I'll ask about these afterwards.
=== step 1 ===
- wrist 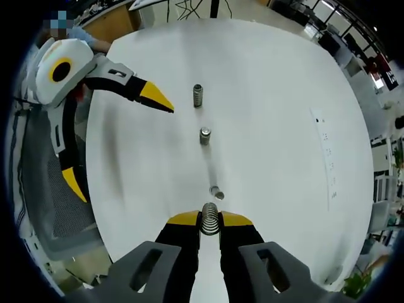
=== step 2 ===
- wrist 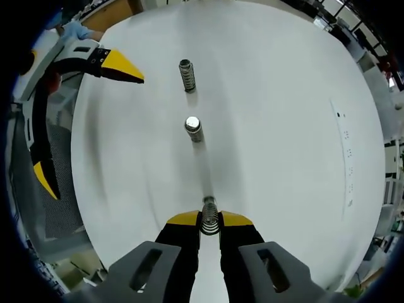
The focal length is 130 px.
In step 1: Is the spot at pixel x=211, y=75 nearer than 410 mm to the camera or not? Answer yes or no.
Yes.

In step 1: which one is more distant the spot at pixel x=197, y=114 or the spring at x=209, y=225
The spot at pixel x=197, y=114.

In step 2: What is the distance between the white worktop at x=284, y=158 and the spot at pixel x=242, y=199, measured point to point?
Roughly 84 mm.

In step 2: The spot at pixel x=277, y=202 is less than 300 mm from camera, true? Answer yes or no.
Yes.

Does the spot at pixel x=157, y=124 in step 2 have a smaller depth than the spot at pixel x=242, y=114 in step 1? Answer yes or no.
Yes.

